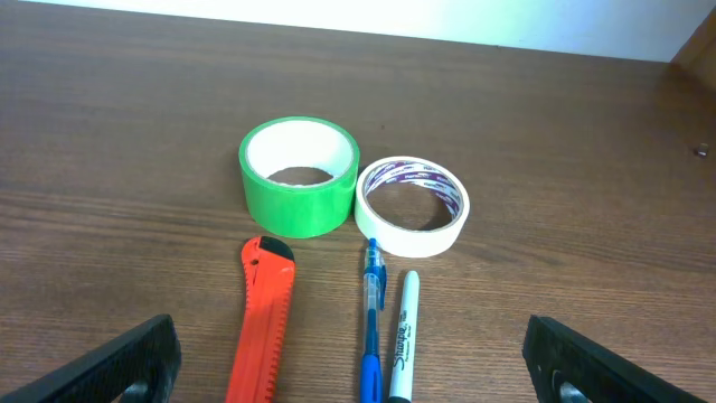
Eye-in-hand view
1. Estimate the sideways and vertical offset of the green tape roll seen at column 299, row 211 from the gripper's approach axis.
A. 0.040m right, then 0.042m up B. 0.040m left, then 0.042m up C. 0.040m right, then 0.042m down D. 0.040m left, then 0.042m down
D
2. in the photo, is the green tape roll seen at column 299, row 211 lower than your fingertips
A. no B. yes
A
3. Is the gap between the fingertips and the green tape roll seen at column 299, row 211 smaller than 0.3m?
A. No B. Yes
B
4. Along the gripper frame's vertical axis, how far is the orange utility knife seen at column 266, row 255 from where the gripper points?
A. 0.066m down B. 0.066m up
A
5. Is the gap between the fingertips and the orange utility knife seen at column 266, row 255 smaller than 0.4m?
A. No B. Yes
B
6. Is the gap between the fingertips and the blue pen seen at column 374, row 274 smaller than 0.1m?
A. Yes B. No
B
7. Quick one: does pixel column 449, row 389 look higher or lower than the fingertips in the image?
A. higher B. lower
B
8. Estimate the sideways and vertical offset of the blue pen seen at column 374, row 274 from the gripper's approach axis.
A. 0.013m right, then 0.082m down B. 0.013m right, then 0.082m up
A
